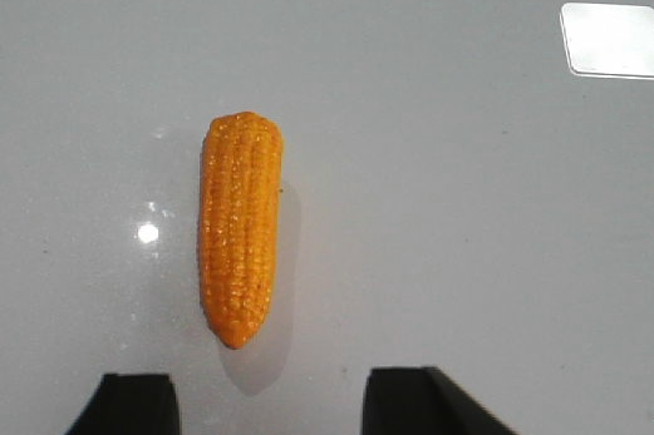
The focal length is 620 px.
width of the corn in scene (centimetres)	3.9
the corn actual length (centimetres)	13.2
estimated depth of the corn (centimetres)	33.6
